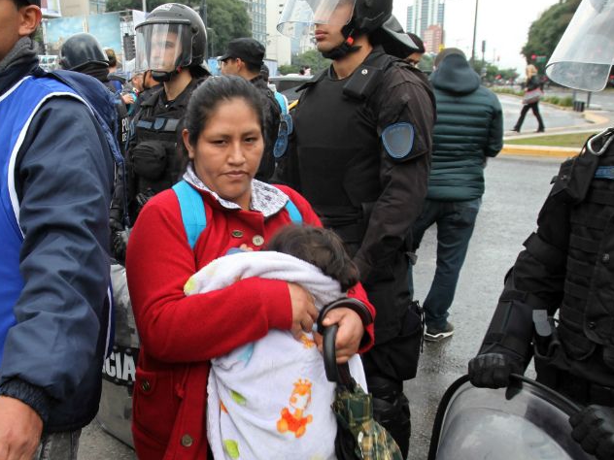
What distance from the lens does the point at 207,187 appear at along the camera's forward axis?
1.85 m

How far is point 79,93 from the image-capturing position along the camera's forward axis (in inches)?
65.3

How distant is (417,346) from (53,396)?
6.31 ft

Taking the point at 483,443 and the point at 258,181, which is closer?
the point at 483,443

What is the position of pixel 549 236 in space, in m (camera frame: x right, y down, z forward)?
(0.78, 0.02, 2.20)

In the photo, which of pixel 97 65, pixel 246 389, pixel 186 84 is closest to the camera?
pixel 246 389

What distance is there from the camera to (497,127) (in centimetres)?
532

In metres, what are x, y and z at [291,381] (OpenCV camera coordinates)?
(-0.04, 0.36, 1.57)

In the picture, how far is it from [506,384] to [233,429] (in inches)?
27.9

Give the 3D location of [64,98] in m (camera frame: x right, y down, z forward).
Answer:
(-0.57, -0.31, 1.58)

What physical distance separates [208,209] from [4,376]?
0.78m

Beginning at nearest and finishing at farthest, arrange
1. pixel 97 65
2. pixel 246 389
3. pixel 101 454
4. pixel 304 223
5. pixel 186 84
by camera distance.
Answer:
pixel 246 389 → pixel 304 223 → pixel 101 454 → pixel 186 84 → pixel 97 65

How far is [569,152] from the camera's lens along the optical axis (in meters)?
14.6

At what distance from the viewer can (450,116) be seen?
17.1 ft

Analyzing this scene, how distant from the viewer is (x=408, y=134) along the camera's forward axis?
2693 mm

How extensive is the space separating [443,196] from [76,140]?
12.0 ft

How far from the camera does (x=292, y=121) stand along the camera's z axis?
10.4 ft

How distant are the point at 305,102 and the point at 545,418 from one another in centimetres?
191

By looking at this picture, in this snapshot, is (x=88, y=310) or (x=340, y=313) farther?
(x=340, y=313)

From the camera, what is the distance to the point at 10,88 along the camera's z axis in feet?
5.20

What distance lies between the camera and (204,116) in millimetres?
1892

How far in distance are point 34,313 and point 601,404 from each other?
5.26 feet

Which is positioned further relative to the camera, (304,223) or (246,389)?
(304,223)
